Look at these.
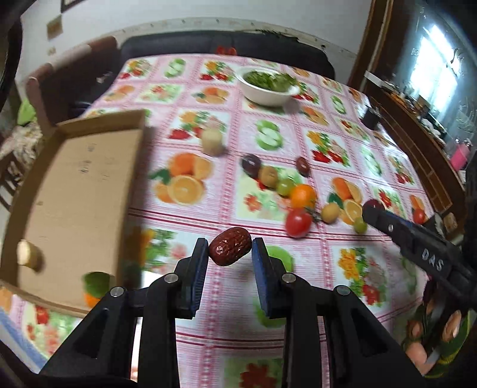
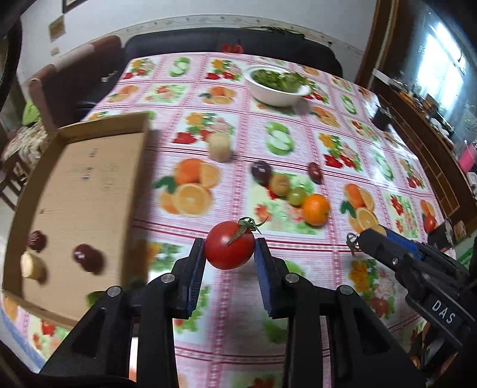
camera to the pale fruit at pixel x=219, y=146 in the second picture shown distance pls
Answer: 0.227 meters
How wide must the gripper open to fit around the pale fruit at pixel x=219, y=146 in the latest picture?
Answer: 0.032 meters
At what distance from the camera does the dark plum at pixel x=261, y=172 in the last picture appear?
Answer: 0.218 meters
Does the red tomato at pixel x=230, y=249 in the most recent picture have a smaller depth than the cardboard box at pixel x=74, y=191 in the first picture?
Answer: yep
